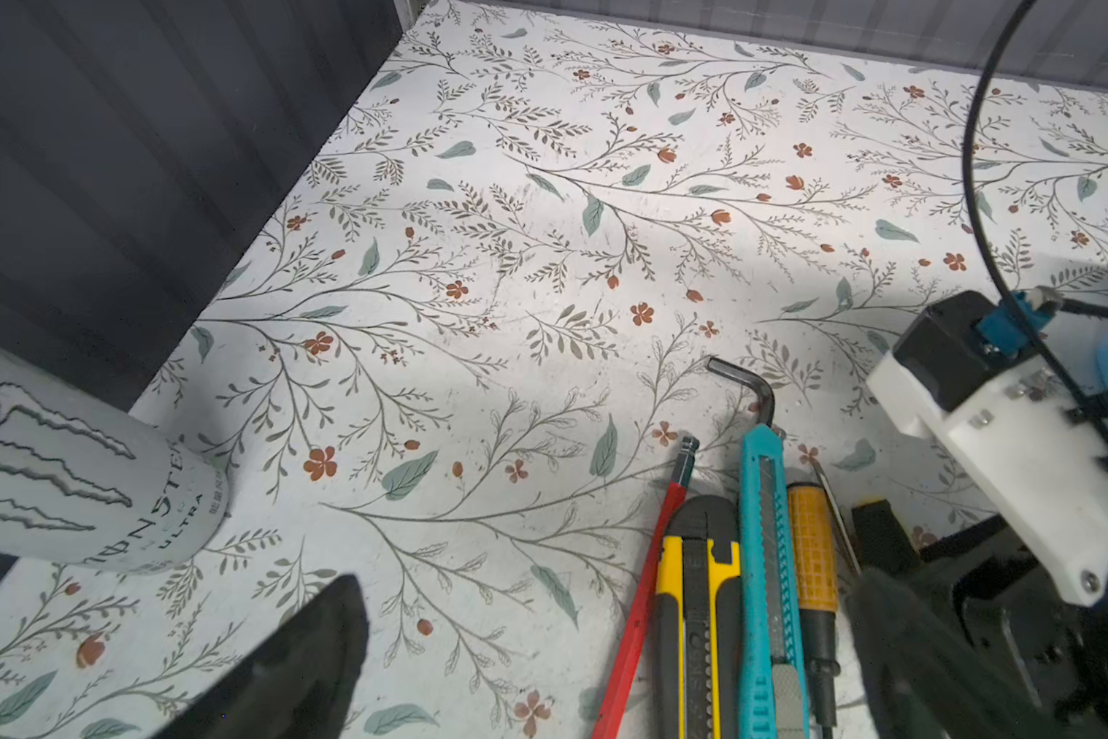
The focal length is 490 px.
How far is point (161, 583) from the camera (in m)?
0.25
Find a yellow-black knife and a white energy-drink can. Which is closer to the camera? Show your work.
Yellow-black knife: pixel (698, 626), depth ≈ 22.4 cm
White energy-drink can: pixel (49, 475), depth ≈ 17.5 cm
Compare the depths: 17.5 < 22.4
Answer: white energy-drink can
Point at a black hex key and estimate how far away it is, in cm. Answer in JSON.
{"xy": [747, 383], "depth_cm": 30.3}
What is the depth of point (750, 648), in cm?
22.3
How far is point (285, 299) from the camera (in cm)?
33.2
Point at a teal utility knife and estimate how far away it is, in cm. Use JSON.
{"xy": [765, 566], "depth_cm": 24.2}
